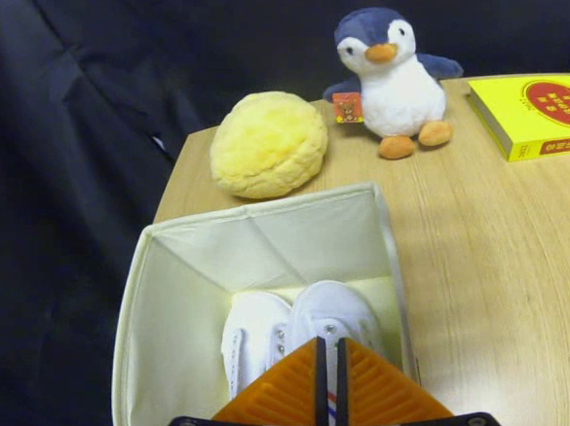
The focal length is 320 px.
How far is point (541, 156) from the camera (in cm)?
36.1
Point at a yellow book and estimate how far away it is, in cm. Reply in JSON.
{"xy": [550, 115], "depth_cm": 35.9}
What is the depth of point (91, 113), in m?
0.608
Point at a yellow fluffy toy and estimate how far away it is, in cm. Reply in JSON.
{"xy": [268, 149], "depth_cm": 35.6}
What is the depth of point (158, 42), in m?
0.566
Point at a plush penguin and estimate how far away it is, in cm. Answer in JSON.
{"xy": [399, 73], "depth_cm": 34.8}
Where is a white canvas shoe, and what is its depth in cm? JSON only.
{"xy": [255, 329], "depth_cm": 26.4}
